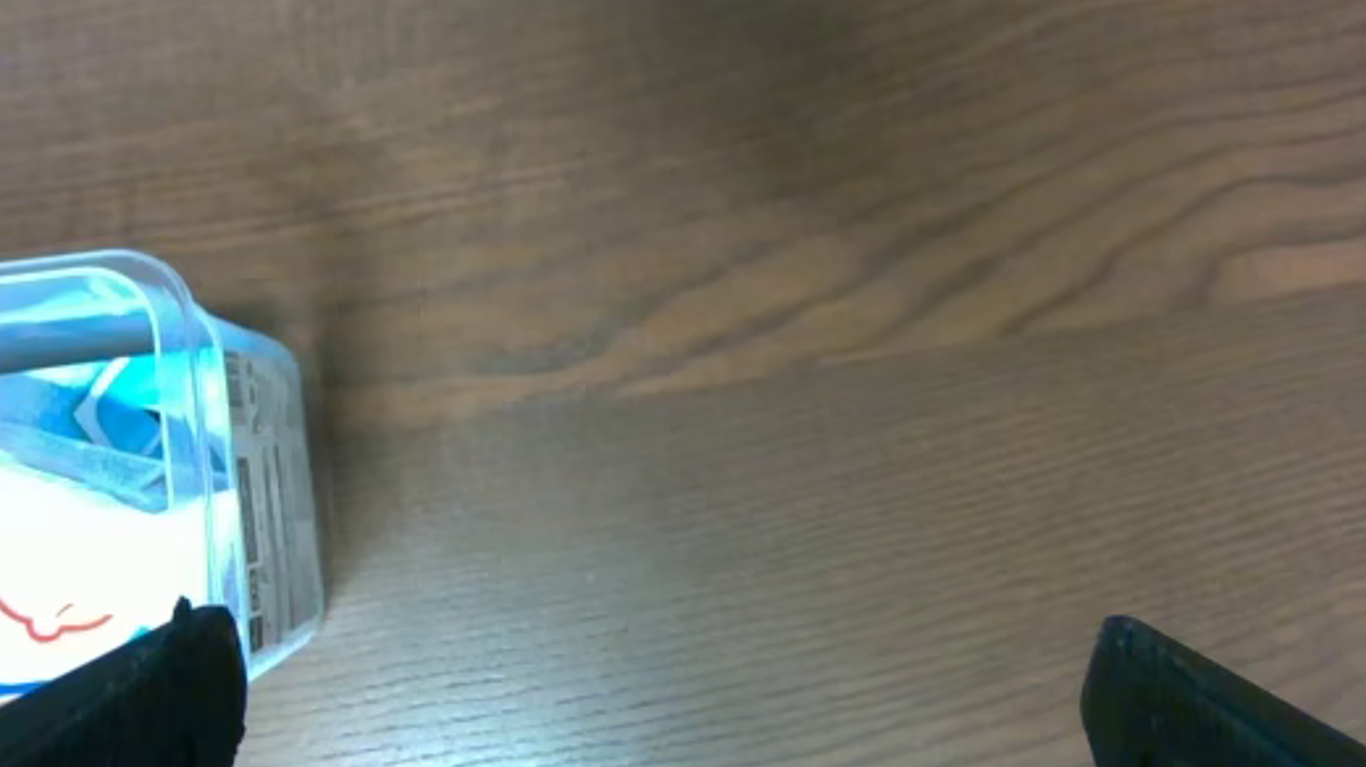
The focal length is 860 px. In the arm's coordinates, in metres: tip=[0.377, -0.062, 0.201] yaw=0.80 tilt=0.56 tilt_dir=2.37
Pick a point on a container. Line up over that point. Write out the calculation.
Container: pixel (66, 345)
Where the gripper would land: (667, 544)
Gap right in the image: about -0.195 m
Gap up in the image: about 0.066 m
Image right, in the arm's axes = (cos(yaw), sin(yaw)) = (cos(0.80), sin(0.80)) = (0.697, 0.717)
Image up, in the arm's axes = (-sin(yaw), cos(yaw)) = (-0.717, 0.697)
Move = gap right * image right + gap up * image up = -0.195 * (0.697, 0.717) + 0.066 * (-0.717, 0.697) = (-0.183, -0.094) m
New position = tip + move = (0.377, -0.062) + (-0.183, -0.094) = (0.194, -0.156) m
Length of the move = sqrt((-0.183)^2 + (-0.094)^2) = 0.206 m
Lined up before the move (within 0.02 m)? 0.206 >= 0.02, so no
